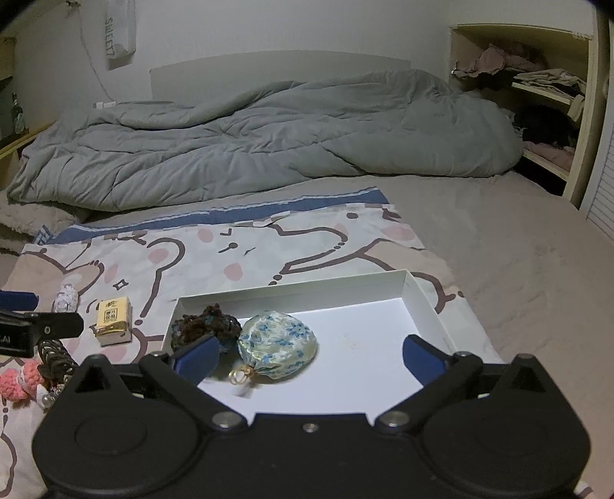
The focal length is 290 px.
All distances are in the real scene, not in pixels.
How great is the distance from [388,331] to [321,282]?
10.8 centimetres

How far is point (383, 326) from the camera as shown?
36.3 centimetres

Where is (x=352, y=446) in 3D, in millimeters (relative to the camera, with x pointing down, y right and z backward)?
(35, 8, -48)

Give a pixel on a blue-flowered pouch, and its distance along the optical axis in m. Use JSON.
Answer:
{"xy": [278, 343], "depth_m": 0.314}

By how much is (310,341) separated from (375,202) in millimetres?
416

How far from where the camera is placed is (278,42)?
918 millimetres

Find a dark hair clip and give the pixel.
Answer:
[56,358]

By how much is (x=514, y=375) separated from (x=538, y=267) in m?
0.568

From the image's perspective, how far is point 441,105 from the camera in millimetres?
878

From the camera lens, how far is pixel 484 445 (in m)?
0.041

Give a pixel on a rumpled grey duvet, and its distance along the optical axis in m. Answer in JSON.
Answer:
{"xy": [268, 138], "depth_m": 0.744}

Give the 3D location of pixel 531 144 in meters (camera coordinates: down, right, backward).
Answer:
(-0.485, 0.862, -0.807)

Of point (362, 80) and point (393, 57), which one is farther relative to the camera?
point (393, 57)

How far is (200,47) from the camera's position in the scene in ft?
2.827

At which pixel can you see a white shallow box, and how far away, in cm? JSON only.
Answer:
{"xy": [291, 289], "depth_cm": 37.1}

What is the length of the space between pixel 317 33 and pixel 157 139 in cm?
79.6

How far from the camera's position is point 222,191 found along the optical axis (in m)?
0.712

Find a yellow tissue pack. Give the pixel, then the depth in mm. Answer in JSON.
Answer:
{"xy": [113, 318], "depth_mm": 339}

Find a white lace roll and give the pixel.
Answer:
[65, 301]

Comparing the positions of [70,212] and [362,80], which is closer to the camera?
[70,212]

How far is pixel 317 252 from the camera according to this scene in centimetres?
49.4

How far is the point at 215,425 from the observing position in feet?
0.171
